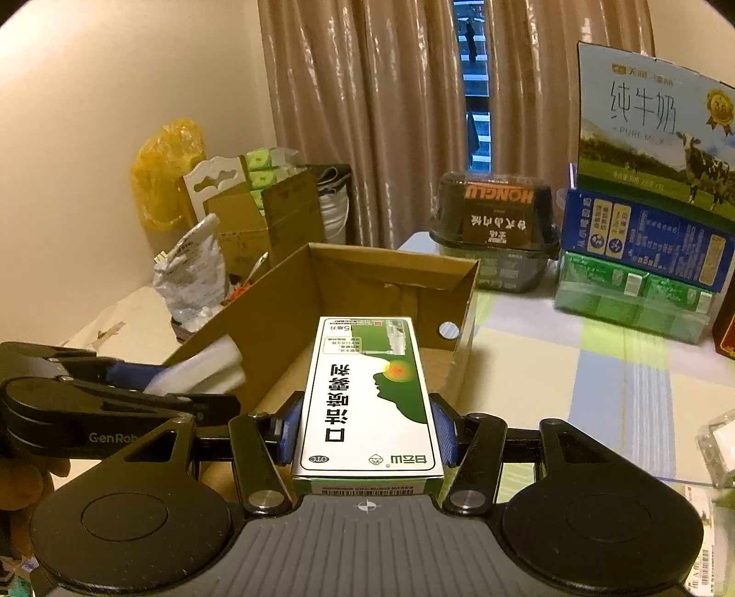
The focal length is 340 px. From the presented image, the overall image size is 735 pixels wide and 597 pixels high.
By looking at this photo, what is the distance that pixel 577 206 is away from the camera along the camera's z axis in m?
0.377

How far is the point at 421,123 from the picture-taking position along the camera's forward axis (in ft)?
4.367

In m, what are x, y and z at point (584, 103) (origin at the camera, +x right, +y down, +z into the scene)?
(0.264, -0.261, 0.294)

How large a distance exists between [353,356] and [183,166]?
1.369 meters

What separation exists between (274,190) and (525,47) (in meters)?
1.138

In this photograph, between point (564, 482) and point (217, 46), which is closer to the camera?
point (564, 482)

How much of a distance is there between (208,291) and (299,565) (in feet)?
3.627

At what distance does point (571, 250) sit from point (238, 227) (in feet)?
3.260

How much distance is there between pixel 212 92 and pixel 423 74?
1.043 meters

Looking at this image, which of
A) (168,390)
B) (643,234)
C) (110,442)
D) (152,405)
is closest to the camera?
(110,442)

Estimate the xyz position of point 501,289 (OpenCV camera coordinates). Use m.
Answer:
(0.213, -0.046, 0.516)

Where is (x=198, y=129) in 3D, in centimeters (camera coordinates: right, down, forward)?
(-73.4, -82.0, 120.0)

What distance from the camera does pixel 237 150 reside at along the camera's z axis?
161.0 cm

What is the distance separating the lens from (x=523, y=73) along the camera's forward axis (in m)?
1.017

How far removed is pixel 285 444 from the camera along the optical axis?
0.096m

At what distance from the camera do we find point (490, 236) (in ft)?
1.506

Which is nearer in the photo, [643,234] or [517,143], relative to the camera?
[643,234]

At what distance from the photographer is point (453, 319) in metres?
0.391

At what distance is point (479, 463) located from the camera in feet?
0.229

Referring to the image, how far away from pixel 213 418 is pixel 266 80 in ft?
6.383

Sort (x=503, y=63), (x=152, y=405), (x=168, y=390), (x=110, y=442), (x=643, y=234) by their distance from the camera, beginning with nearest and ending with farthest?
1. (x=110, y=442)
2. (x=152, y=405)
3. (x=168, y=390)
4. (x=643, y=234)
5. (x=503, y=63)

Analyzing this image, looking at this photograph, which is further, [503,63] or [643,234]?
[503,63]

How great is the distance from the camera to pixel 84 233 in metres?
1.027
